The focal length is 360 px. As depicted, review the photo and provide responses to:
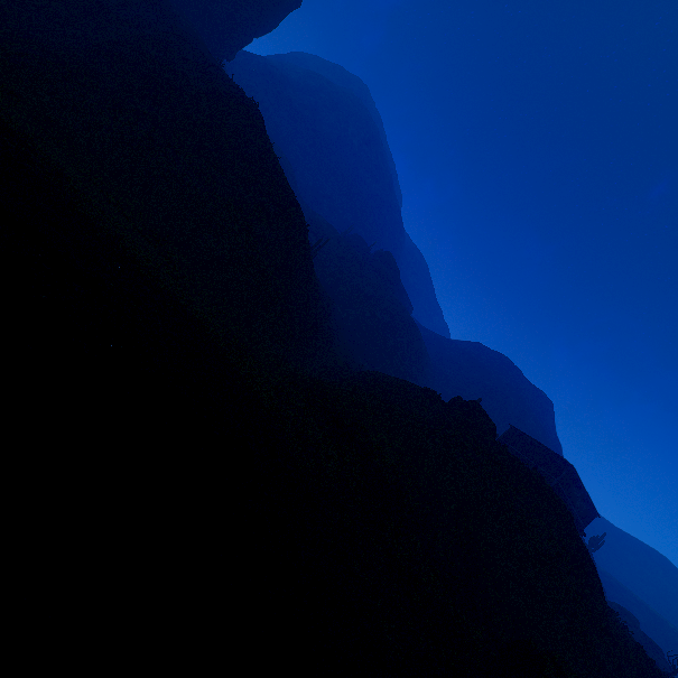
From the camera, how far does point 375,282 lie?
2495 inches

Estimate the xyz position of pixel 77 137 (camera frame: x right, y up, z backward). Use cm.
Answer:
(-1352, 1045, -1873)

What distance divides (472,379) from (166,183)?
7075 cm

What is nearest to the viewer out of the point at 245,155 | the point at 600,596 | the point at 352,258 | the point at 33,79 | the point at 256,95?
the point at 33,79

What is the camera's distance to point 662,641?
65.0 meters

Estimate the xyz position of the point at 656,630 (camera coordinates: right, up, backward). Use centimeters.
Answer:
(5970, -5482, -6683)

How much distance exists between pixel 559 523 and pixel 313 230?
55424mm

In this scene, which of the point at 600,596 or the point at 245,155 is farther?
the point at 245,155

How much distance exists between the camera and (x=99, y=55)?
23.1 meters

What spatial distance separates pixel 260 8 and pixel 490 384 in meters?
75.3

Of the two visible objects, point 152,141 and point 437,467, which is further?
point 152,141

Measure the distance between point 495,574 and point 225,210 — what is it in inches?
1049

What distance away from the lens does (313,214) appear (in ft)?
224

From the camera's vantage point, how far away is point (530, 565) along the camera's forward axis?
1889cm

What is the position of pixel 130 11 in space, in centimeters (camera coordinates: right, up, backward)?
(-1728, 2717, -2997)

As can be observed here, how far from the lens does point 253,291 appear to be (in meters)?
25.1

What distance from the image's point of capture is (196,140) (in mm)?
24635

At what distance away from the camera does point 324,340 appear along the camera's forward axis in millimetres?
38360

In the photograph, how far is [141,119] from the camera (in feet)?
73.0

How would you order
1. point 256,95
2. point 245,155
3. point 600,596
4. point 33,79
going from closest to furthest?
1. point 33,79
2. point 600,596
3. point 245,155
4. point 256,95

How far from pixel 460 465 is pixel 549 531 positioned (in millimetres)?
6040

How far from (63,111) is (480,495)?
30.8 metres

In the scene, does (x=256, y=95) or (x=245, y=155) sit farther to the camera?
(x=256, y=95)
